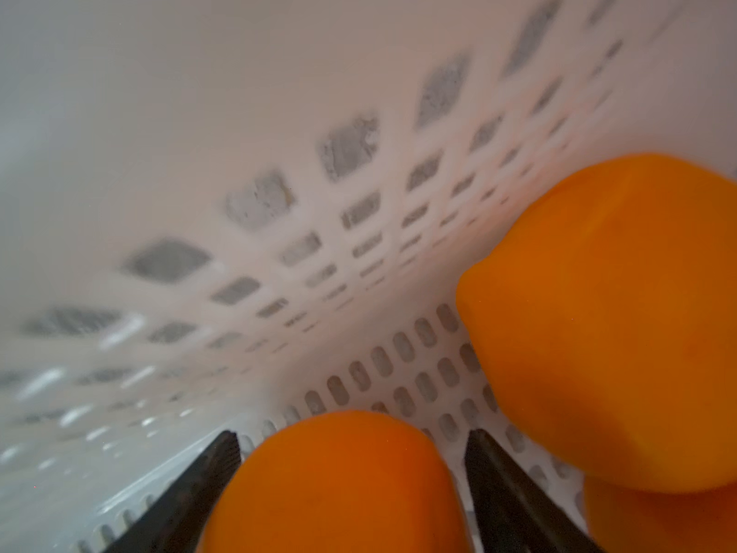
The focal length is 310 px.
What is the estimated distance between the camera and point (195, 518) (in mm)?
64

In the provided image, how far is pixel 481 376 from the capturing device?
4.22 inches

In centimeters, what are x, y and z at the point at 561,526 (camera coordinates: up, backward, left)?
(-4.8, -6.6, -4.0)

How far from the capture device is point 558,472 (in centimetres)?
10.7

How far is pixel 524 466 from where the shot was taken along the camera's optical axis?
0.352 feet

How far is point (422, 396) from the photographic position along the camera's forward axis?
0.349 ft

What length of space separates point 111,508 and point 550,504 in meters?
0.140

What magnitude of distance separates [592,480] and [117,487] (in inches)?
6.11

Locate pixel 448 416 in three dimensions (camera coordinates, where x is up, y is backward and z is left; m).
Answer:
(-0.044, -0.106, -0.027)

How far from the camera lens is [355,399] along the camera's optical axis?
0.345 feet

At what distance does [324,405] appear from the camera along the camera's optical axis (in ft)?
0.343

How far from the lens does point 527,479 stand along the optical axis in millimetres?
77

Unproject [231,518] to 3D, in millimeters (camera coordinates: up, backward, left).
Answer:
(-48, -64, 29)

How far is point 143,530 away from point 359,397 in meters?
0.063

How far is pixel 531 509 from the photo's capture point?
0.070 metres
